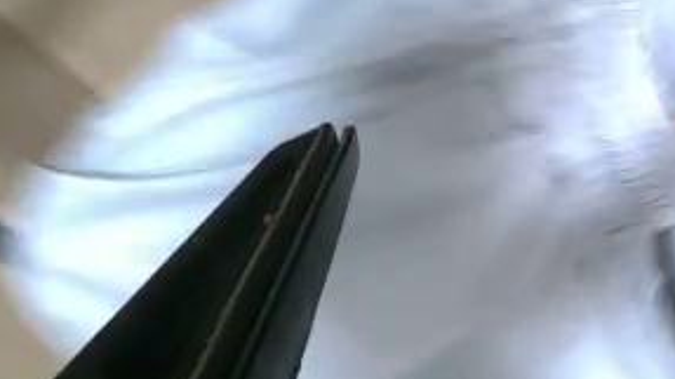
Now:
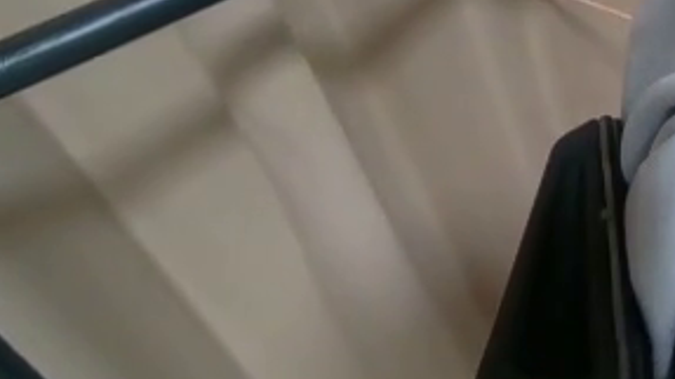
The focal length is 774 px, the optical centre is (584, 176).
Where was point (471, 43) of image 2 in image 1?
out of view
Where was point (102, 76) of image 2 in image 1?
out of view
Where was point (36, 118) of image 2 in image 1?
out of view
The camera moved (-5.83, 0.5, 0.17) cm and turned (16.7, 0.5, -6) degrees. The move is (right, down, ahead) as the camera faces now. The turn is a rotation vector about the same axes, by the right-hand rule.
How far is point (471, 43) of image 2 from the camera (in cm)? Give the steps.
Same point in image 1: out of view, so can't triangulate
Estimated depth ≈ 68.6 cm
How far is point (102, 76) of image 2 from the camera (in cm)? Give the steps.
Same point in image 1: out of view, so can't triangulate
Estimated depth ≈ 55.9 cm
